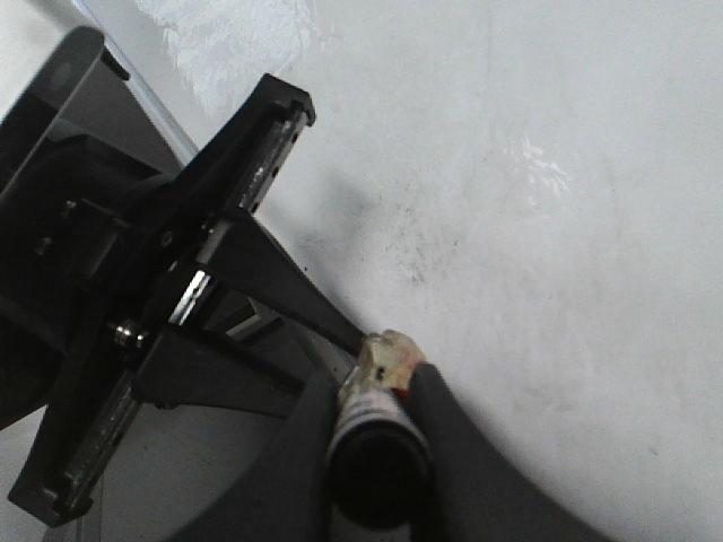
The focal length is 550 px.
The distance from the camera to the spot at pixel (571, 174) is 8.0 inches.
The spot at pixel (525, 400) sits 8.3 inches from the camera.
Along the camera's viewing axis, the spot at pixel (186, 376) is 6.5 inches out.
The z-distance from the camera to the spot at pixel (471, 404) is 9.0 inches.
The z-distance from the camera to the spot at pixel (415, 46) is 10.4 inches.
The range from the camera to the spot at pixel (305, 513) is 2.6 inches.
